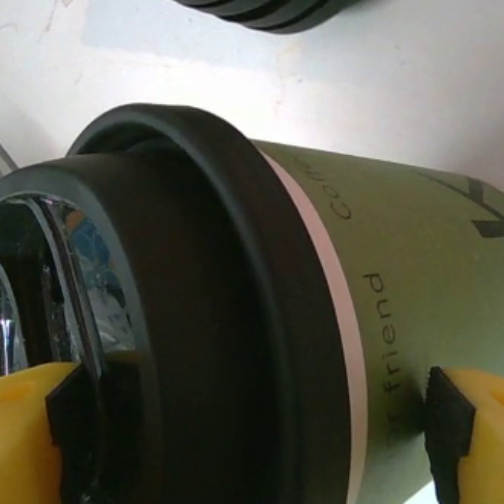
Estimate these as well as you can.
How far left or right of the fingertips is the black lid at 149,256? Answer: 1.5 centimeters left.
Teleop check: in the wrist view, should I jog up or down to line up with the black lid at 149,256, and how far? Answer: 2.7 centimeters up.
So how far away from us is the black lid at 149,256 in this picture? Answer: 8.0 centimeters.
